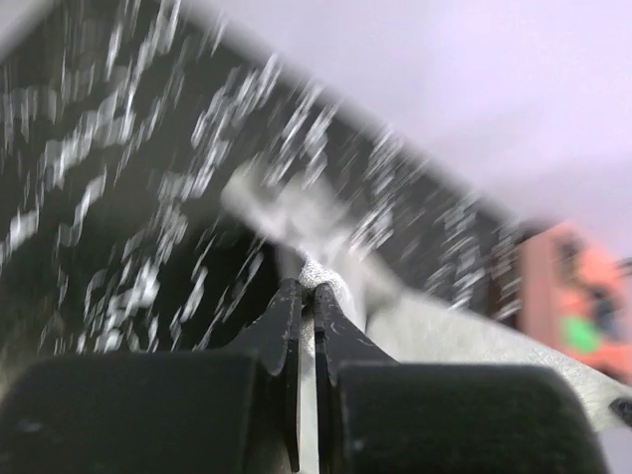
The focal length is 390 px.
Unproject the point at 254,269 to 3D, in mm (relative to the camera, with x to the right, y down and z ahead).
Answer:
(-81, 43, 510)

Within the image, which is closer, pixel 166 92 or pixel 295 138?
pixel 166 92

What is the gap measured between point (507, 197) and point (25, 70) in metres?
0.796

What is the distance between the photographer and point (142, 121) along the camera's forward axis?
506 millimetres

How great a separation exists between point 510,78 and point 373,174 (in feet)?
0.853

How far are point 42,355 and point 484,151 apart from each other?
0.692m

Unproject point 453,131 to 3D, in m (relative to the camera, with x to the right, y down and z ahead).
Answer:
(0.234, -0.179, 0.659)

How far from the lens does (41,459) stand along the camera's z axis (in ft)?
0.094

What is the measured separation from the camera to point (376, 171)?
717 millimetres

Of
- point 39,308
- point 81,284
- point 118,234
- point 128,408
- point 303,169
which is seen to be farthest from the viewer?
point 303,169

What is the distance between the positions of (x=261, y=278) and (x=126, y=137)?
0.803ft

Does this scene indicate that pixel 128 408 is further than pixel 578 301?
No

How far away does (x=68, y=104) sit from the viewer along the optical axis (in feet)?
1.517

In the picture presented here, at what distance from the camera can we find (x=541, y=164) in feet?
2.231

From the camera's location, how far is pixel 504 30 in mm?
503

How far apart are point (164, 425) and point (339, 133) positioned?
70.3 centimetres

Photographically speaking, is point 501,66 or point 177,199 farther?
point 501,66

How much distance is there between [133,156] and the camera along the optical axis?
481mm

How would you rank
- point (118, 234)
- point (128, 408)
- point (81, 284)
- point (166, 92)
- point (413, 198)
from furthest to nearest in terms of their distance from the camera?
point (413, 198) > point (166, 92) > point (118, 234) > point (81, 284) > point (128, 408)

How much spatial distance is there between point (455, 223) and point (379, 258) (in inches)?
9.51

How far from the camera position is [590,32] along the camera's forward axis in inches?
19.07

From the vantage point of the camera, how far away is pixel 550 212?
0.780 meters

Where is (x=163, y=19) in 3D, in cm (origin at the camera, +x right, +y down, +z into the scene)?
(-23.2, -33.1, 58.8)
